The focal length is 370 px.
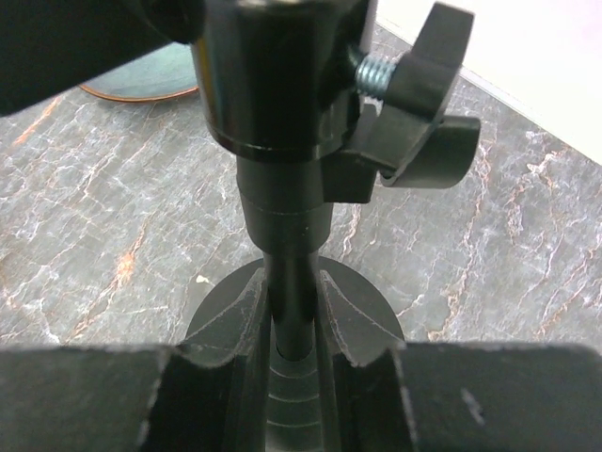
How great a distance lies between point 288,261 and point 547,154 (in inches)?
8.39

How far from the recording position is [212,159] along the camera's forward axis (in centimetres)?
27.1

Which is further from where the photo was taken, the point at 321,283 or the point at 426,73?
the point at 321,283

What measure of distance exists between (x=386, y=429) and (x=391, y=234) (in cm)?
19.6

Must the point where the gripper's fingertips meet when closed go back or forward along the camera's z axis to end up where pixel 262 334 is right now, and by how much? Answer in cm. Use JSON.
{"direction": "back", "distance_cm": 6.5}

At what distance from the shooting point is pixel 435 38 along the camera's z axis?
6.4cm

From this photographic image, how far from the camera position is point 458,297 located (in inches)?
8.15

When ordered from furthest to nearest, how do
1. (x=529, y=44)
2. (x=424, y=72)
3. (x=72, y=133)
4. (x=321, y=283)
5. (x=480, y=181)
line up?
(x=72, y=133) → (x=529, y=44) → (x=480, y=181) → (x=321, y=283) → (x=424, y=72)

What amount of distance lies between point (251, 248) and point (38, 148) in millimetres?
212

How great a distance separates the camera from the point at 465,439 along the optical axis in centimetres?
2.9

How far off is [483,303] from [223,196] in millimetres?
176

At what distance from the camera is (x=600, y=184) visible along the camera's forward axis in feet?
0.725

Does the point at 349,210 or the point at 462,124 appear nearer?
the point at 462,124

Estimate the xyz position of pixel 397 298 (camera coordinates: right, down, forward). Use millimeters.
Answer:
(56, 41, 212)

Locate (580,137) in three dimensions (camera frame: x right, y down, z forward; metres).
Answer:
(0.183, -0.058, 0.236)

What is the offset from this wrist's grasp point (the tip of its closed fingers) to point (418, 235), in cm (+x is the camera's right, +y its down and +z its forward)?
(7.4, -1.5, 7.6)

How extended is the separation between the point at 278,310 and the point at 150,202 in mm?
174

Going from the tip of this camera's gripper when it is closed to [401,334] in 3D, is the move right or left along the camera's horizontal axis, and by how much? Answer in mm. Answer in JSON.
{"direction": "right", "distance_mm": 54}

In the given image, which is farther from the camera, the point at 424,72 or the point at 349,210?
the point at 349,210

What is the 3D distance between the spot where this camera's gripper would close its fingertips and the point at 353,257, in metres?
0.084

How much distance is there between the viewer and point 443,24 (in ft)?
0.213

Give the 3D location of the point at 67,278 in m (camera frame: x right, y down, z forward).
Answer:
(-0.159, 0.035, 0.249)

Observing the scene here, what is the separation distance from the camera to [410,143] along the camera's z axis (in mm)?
69

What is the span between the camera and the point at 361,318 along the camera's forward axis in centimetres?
9.3

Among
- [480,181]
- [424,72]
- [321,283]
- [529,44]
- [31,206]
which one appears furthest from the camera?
[31,206]

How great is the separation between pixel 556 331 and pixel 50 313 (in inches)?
11.98

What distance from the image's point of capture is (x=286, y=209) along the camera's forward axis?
89mm
